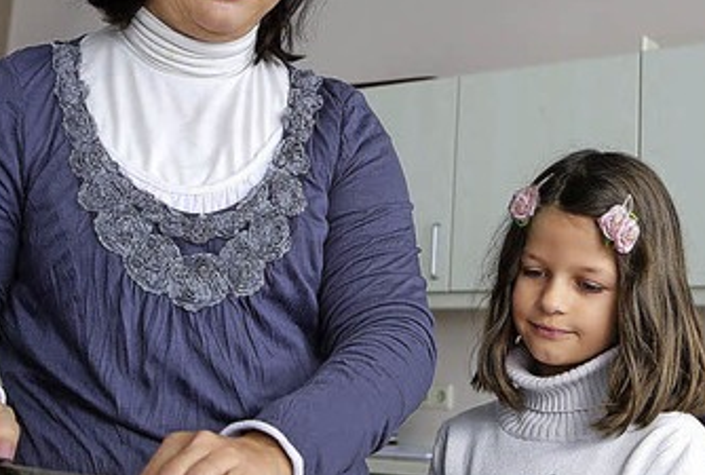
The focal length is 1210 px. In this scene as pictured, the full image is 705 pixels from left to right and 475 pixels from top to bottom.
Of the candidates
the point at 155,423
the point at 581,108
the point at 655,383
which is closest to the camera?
the point at 155,423

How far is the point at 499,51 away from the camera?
3.27 meters

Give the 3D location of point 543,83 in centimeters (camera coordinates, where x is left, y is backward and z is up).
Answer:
(-45, -280, 36)

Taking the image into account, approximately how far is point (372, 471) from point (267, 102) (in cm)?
176

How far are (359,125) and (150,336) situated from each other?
26 centimetres

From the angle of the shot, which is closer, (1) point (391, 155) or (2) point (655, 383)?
(1) point (391, 155)

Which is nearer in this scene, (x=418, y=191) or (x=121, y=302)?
(x=121, y=302)

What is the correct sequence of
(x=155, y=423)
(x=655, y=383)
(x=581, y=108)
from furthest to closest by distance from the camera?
(x=581, y=108) > (x=655, y=383) > (x=155, y=423)

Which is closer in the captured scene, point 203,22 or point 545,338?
point 203,22

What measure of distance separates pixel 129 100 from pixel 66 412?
27cm

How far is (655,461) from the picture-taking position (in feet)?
4.09

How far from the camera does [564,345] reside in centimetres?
131

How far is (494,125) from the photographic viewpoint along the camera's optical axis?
2.89m

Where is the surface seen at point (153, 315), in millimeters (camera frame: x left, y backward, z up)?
(151, -938, -59)

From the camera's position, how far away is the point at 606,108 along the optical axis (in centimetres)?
270

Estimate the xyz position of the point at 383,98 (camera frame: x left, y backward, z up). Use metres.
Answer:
(-0.08, -3.10, 0.36)

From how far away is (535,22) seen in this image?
3208 millimetres

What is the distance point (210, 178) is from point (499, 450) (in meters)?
0.55

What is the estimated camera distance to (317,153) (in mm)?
1025

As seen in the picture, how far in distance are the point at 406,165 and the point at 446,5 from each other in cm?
65

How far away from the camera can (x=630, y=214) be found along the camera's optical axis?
52.4 inches

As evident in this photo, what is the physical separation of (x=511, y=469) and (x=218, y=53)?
0.59 metres

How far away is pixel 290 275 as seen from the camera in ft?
3.19
